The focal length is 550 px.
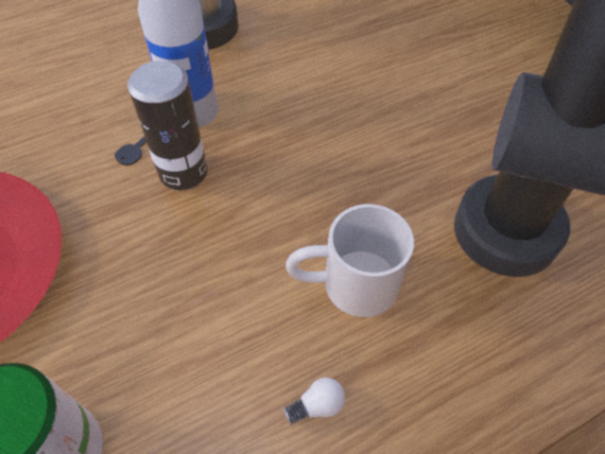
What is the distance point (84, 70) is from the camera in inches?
26.97

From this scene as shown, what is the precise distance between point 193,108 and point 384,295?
24.6 centimetres

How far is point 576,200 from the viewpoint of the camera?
57.7cm

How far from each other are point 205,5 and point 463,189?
1.257 feet

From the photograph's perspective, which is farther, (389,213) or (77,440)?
(389,213)

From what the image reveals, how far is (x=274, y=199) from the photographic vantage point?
1.890 ft

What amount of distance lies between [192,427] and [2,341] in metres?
0.192

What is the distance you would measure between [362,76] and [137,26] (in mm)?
311

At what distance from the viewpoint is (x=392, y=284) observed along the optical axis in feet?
1.508

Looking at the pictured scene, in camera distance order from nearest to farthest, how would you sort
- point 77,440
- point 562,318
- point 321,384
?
point 77,440 < point 321,384 < point 562,318

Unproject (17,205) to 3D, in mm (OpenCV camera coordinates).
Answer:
(-289, -22, 555)

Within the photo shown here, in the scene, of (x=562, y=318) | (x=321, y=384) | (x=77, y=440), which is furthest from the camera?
(x=562, y=318)

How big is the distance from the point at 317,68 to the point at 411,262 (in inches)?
11.57

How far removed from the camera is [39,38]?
0.719 metres

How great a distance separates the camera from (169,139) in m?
0.511

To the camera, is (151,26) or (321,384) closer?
(321,384)

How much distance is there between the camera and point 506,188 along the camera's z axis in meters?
0.474

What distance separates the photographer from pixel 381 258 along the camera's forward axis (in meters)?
0.532

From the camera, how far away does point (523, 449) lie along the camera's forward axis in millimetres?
439

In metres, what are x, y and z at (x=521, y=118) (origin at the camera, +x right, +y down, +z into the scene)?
(0.160, -0.079, 0.400)

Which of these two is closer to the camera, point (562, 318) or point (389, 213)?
point (389, 213)

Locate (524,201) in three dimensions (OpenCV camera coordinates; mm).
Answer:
(189, -21, 465)

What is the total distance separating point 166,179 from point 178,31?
145 mm
